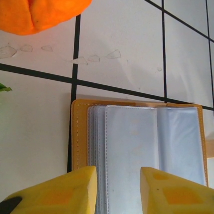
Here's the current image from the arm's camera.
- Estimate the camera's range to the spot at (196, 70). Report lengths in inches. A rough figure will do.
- It's about 9 in away.
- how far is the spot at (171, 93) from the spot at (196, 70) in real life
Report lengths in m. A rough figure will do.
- Straight line: 0.06 m.
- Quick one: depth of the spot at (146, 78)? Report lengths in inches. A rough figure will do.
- Its depth is about 7 in.
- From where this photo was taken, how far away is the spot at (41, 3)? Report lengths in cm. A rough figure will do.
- Close to 8 cm.
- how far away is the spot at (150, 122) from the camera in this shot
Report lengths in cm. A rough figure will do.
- That's 16 cm.
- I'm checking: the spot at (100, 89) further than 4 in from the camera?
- Yes.
